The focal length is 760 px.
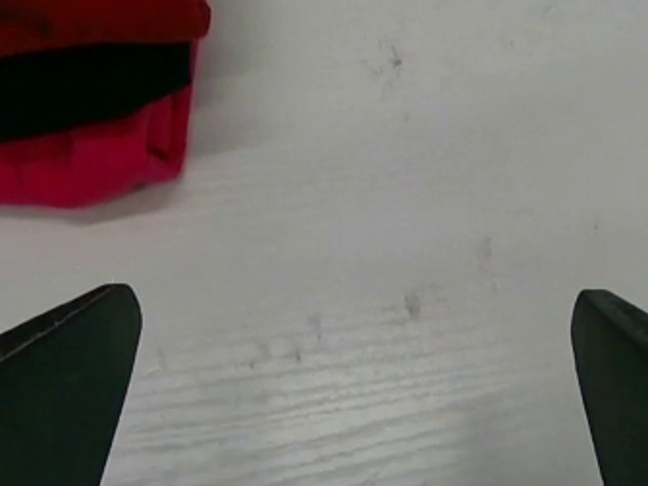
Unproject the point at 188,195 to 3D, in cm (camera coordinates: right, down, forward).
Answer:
(-4.3, -1.5, 24.2)

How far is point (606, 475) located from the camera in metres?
0.129

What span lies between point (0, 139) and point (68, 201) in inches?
1.00

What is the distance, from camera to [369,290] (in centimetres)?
23.0

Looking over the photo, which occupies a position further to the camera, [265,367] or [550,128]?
[550,128]

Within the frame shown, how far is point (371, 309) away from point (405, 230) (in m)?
0.028

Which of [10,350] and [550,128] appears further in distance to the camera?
[550,128]

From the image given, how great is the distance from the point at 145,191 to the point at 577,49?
0.154 m

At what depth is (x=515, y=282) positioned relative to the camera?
9.03 inches

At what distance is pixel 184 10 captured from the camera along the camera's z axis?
0.188 meters

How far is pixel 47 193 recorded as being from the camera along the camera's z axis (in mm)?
228

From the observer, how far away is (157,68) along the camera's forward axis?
0.206m

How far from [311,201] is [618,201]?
3.89 inches

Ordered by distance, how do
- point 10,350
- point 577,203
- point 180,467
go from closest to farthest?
point 10,350 → point 180,467 → point 577,203

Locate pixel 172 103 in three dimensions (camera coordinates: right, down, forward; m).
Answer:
(-0.047, -0.044, 0.237)

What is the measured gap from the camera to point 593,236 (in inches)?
9.18

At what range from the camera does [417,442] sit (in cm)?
21.5

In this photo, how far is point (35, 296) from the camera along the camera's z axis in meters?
0.234

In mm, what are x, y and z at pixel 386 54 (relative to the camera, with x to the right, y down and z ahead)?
(22, -65, 257)

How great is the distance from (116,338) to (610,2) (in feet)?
0.690

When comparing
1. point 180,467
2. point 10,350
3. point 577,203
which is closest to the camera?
point 10,350

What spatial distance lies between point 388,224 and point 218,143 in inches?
2.42

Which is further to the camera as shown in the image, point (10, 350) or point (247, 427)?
point (247, 427)
